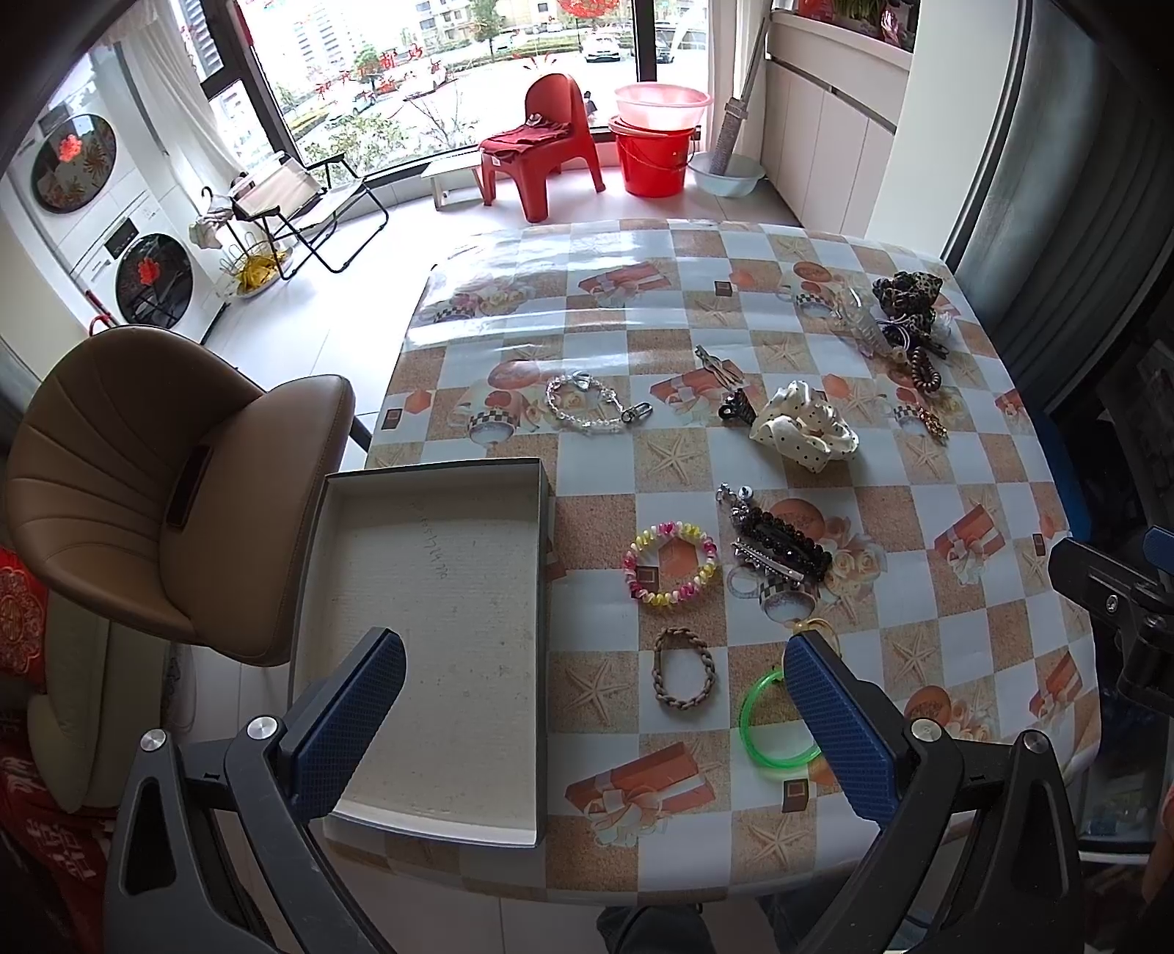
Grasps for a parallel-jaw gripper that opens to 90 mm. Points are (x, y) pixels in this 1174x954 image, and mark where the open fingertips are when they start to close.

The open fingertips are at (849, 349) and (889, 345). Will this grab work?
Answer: No

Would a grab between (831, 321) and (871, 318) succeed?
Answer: Yes

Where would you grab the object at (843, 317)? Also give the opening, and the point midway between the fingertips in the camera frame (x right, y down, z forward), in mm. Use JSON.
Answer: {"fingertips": [[821, 320], [878, 317]], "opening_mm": 86, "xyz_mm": [294, -209, 424]}

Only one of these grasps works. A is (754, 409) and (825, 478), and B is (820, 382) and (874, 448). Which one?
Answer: A

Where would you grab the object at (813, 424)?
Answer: [[760, 404], [819, 482]]

